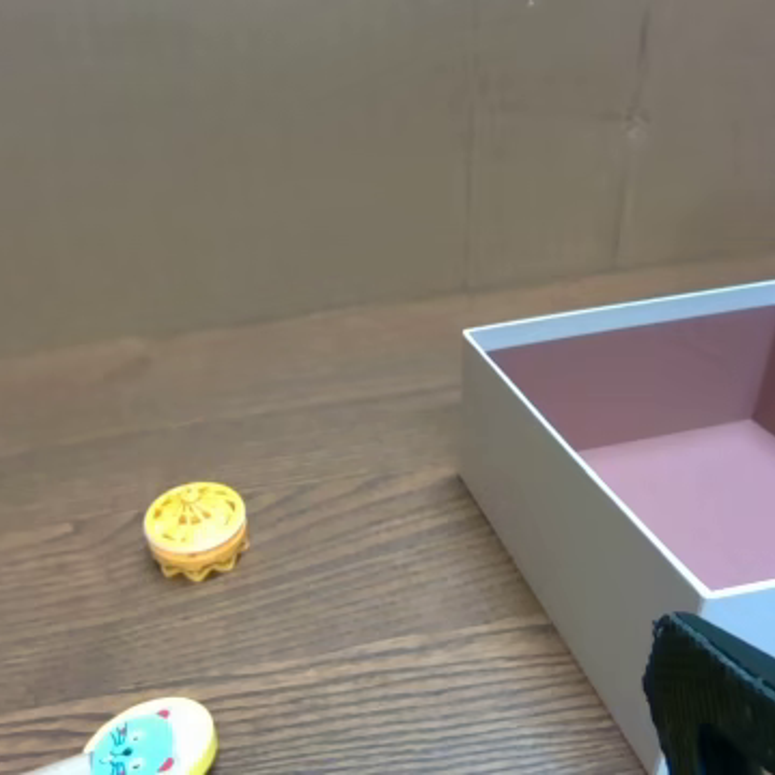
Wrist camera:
need width of the yellow round toy seen at (196, 517)
[a] 24 millimeters [b] 95 millimeters [c] 47 millimeters
-> c
What's the depth to the yellow round toy seen at (196, 517)?
[a] 213 millimeters [b] 348 millimeters
-> b
